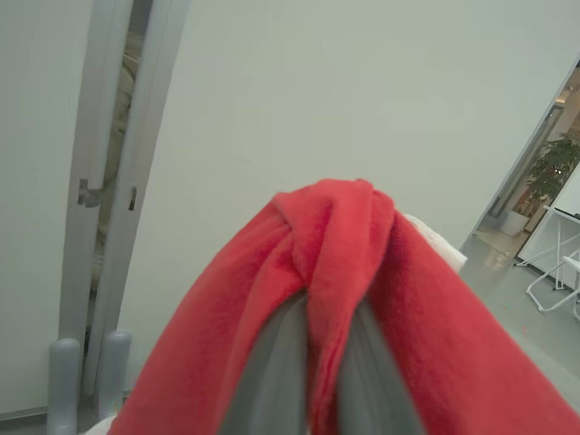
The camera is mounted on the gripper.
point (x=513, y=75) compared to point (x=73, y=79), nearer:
point (x=73, y=79)
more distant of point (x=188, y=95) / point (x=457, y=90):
point (x=457, y=90)
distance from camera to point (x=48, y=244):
412 millimetres
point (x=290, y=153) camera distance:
505 millimetres
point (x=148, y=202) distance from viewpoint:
450 millimetres
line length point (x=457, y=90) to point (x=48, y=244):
736 millimetres
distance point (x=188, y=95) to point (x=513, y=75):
679 millimetres
